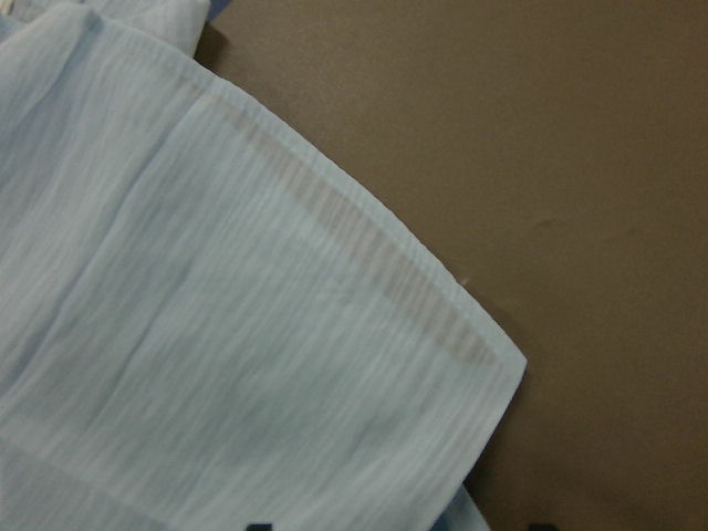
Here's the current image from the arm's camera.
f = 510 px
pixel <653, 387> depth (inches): 6
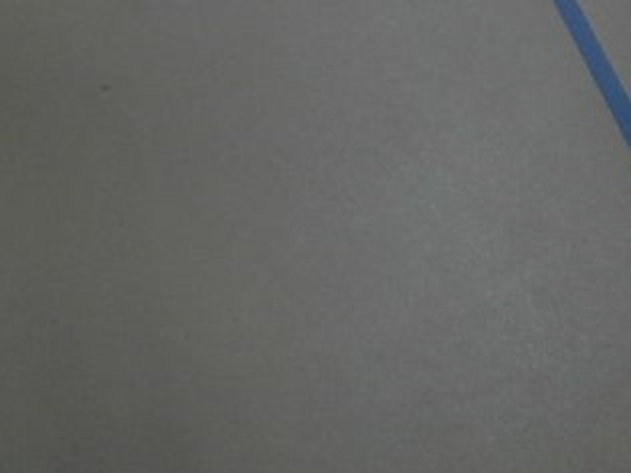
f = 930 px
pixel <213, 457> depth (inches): 13
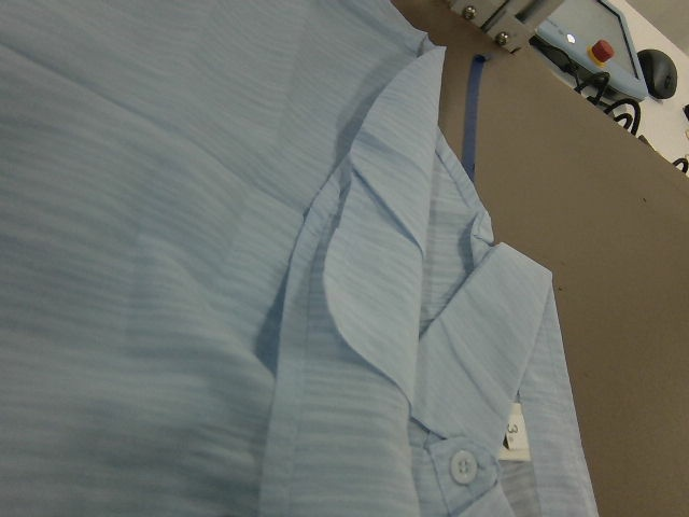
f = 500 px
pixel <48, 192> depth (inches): 6
